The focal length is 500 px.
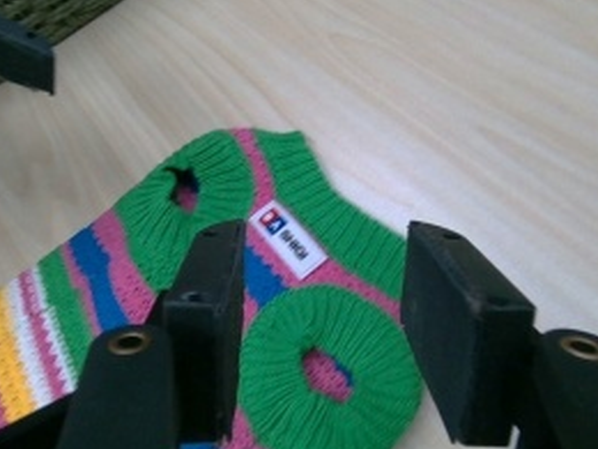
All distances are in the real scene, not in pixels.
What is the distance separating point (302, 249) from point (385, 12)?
0.150 meters

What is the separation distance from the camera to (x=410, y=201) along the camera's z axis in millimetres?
213

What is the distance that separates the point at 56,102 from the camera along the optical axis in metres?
0.300

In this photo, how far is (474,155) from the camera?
217 mm

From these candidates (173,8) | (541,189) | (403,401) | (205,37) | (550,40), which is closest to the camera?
(403,401)

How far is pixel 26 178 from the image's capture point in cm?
27.3

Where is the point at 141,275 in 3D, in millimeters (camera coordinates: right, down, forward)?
(-66, 21, 207)

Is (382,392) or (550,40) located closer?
(382,392)

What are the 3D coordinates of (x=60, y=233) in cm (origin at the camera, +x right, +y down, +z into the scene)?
(-12.1, 0.5, 24.7)

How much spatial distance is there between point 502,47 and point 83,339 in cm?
23.2

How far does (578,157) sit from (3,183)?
28.9 cm

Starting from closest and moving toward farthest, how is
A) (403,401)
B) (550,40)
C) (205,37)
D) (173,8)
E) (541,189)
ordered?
1. (403,401)
2. (541,189)
3. (550,40)
4. (205,37)
5. (173,8)

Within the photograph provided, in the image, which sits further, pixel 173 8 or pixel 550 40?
pixel 173 8

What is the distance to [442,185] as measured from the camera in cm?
21.3

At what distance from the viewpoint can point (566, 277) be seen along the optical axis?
184 millimetres

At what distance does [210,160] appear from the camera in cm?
22.4

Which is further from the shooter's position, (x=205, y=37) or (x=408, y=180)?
(x=205, y=37)

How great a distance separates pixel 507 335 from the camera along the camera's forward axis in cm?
7.0

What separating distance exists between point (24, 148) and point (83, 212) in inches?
2.89

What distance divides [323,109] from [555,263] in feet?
0.408

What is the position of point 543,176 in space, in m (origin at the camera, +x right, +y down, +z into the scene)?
(0.098, -0.019, 0.205)

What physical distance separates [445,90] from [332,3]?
0.093 m

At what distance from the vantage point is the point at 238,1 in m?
0.306
